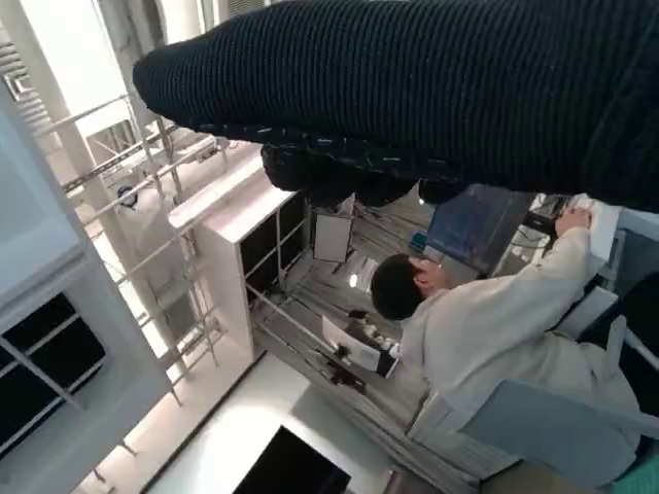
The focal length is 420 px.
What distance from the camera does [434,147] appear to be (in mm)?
66

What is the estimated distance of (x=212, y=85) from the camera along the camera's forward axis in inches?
3.08

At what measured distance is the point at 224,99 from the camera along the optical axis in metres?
0.079

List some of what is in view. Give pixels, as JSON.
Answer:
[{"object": "seated person", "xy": [495, 330]}]
